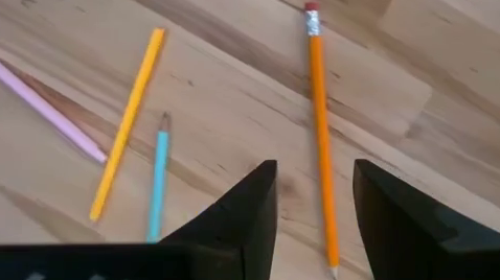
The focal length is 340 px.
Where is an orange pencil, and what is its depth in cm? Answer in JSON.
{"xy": [310, 6], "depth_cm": 20.3}
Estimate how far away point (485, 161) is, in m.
0.209
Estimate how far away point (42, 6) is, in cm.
23.3
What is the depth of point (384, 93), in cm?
20.9
